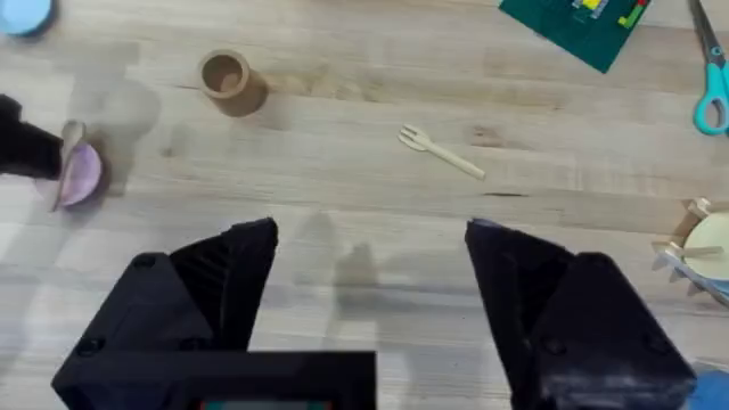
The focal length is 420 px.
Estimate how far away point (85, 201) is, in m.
0.483
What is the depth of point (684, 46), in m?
0.540
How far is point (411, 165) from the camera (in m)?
0.501
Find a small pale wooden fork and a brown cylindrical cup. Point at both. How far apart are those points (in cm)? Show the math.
Small pale wooden fork: at (414, 137), depth ≈ 50.4 cm
Brown cylindrical cup: at (234, 87), depth ≈ 48.7 cm
Offset in the image plane ≈ 21.9 cm
Depth offset = 50.4 - 48.7 = 1.7 cm
Straight-line distance = √(offset in the image plane² + depth offset²) = √(21.9² + 1.7²) = 22.0 cm
